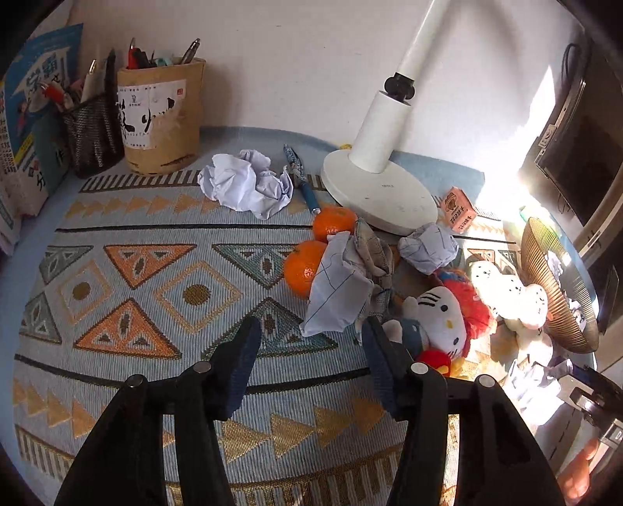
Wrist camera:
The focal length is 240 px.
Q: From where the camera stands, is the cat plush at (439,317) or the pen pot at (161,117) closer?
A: the cat plush
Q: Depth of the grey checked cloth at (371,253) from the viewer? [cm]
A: approximately 15.1 cm
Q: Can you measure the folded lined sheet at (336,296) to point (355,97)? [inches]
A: approximately 11.2 in
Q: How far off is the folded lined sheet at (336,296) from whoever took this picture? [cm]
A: approximately 13.1 cm
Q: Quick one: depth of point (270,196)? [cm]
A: approximately 19.0 cm
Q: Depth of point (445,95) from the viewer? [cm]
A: approximately 26.7 cm
